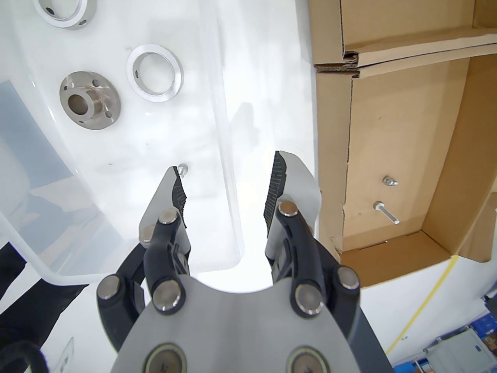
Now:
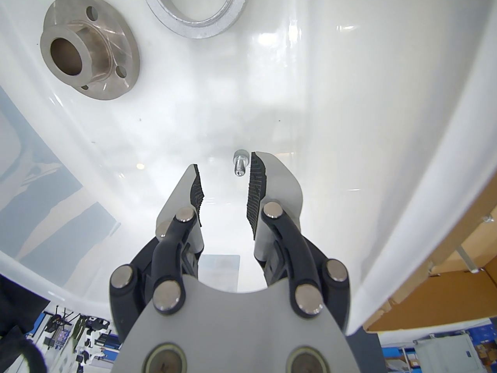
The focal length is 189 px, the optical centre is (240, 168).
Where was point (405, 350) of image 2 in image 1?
[418, 362]
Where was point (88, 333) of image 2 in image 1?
out of view
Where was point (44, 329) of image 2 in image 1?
out of view
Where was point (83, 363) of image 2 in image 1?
out of view
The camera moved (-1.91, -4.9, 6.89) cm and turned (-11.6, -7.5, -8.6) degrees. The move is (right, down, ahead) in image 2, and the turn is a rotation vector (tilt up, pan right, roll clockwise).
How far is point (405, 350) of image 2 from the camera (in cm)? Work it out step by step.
Match in image 1: (418, 362)
Lens distortion: too large to triangulate
Depth: about 389.8 cm
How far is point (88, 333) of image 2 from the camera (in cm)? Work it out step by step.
Match in image 1: out of view, so can't triangulate
Depth: about 393.8 cm
